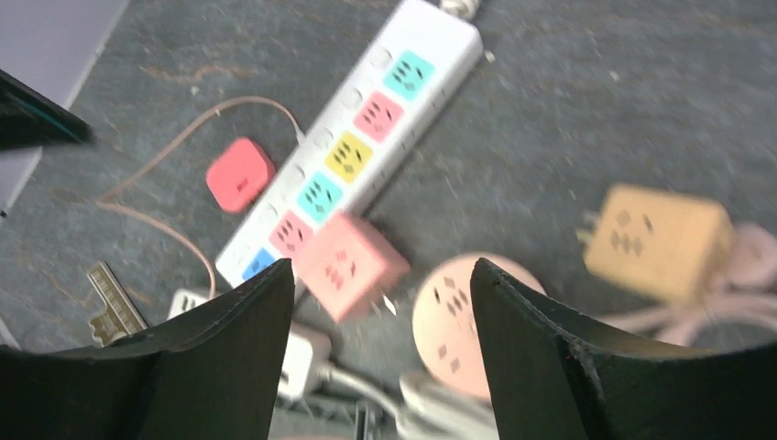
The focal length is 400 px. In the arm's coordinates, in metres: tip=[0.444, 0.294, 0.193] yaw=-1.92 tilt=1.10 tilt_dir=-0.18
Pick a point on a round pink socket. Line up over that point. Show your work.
Round pink socket: at (443, 320)
Going straight down, the gripper lands at: (449, 280)
Offset right in the picture ≈ -0.005 m
Offset up in the picture ≈ -0.030 m
Picture right, in the arm's axes = (cos(yaw), sin(yaw)) = (cos(-1.92), sin(-1.92)) = (-0.342, -0.940)
Picture up, in the arm's axes = (-sin(yaw), cos(yaw)) = (0.940, -0.342)
Move = offset right × picture right + offset up × picture up = -0.005 × (-0.342, -0.940) + (-0.030) × (0.940, -0.342) = (-0.026, 0.015) m
Target = tip + move = (0.444, 0.294) + (-0.026, 0.015) = (0.418, 0.309) m
Distance to move = √((-0.026)² + 0.015²) = 0.030 m
Lined up before the move (within 0.02 m)? 0.030 ≥ 0.02, so no
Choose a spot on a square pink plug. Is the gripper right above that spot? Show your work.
Square pink plug: at (241, 173)
Going straight down, the gripper lands at: (449, 280)
Offset right in the picture ≈ -0.203 m
Offset up in the picture ≈ 0.105 m
Picture right, in the arm's axes = (cos(yaw), sin(yaw)) = (cos(-1.92), sin(-1.92)) = (-0.342, -0.940)
Picture up, in the arm's axes = (-sin(yaw), cos(yaw)) = (0.940, -0.342)
Move = offset right × picture right + offset up × picture up = -0.203 × (-0.342, -0.940) + 0.105 × (0.940, -0.342) = (0.168, 0.155) m
Target = tip + move = (0.444, 0.294) + (0.168, 0.155) = (0.612, 0.449) m
Distance to move = √(0.168² + 0.155²) = 0.229 m
Lined up (within 0.02 m)? 0.229 ≥ 0.02, so no
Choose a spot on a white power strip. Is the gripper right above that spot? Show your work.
White power strip: at (421, 55)
Going straight down, the gripper lands at: (449, 280)
Offset right in the picture ≈ -0.016 m
Offset up in the picture ≈ 0.181 m
Picture right, in the arm's axes = (cos(yaw), sin(yaw)) = (cos(-1.92), sin(-1.92)) = (-0.342, -0.940)
Picture up, in the arm's axes = (-sin(yaw), cos(yaw)) = (0.940, -0.342)
Move = offset right × picture right + offset up × picture up = -0.016 × (-0.342, -0.940) + 0.181 × (0.940, -0.342) = (0.176, -0.047) m
Target = tip + move = (0.444, 0.294) + (0.176, -0.047) = (0.620, 0.247) m
Distance to move = √(0.176² + (-0.047)²) = 0.182 m
Lined up (within 0.02 m)? 0.182 ≥ 0.02, so no
